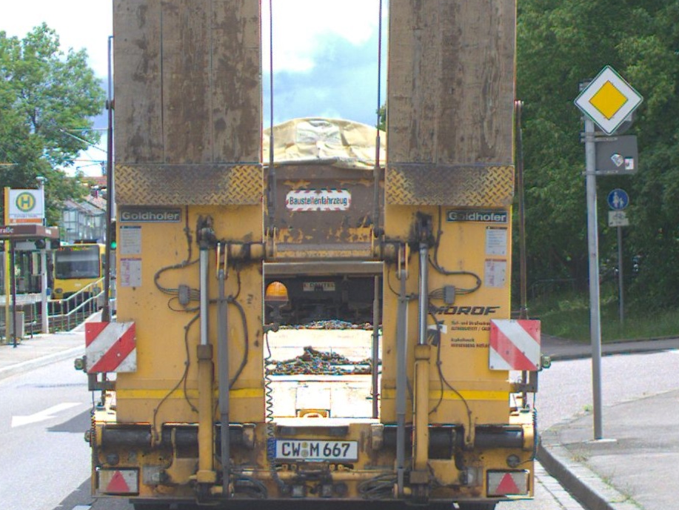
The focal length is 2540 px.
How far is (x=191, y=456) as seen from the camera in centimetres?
1402

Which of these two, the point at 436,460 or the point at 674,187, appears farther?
the point at 674,187

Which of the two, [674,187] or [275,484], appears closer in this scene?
[275,484]

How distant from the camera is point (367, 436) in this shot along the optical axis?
14.1 meters

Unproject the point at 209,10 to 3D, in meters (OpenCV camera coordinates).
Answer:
(-0.70, -1.31, 13.71)

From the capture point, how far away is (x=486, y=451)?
1396 centimetres

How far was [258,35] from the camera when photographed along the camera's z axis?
13.7 metres

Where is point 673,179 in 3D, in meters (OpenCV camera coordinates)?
(6.22, -1.39, 47.38)

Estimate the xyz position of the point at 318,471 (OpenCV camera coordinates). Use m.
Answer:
(-0.12, 1.18, 13.90)

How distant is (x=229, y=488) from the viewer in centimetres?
1380

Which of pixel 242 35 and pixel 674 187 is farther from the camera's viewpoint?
pixel 674 187

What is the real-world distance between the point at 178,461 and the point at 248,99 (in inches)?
80.4

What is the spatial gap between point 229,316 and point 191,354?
301 millimetres

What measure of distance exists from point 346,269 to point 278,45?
11091 millimetres

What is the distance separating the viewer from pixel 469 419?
14.0m

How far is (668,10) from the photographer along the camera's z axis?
166 ft

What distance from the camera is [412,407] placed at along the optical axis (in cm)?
1394

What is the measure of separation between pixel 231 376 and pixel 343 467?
0.89 metres

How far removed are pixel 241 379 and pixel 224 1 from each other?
2.04 metres

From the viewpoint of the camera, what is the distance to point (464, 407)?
14.0 m

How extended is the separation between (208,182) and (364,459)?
70.9 inches
